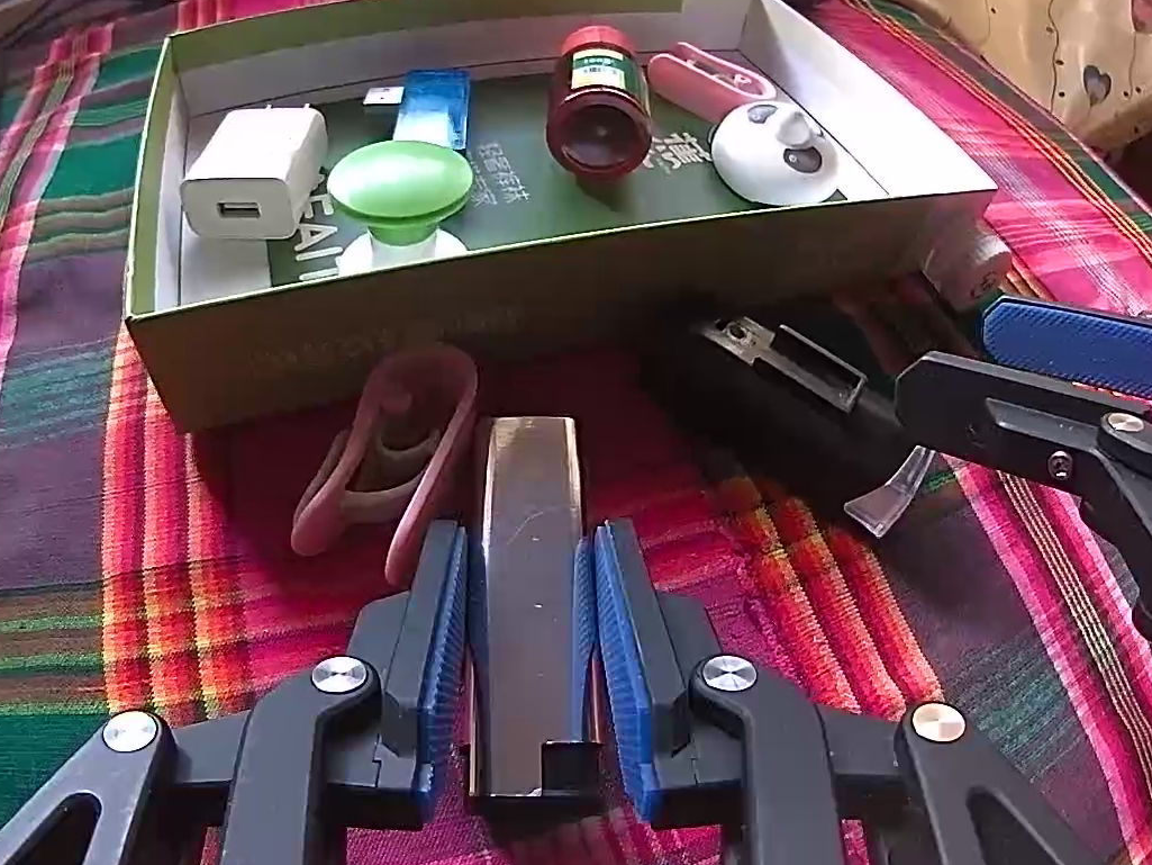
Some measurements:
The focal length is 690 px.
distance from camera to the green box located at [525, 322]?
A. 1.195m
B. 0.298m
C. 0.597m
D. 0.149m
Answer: D
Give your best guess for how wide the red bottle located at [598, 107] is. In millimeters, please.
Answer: 29mm.
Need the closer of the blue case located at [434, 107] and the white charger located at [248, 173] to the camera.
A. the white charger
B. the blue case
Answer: A
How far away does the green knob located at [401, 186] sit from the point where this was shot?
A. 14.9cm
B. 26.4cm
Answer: A
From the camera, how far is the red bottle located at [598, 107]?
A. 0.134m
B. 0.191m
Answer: B
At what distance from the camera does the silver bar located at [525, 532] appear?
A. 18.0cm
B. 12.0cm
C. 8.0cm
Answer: B
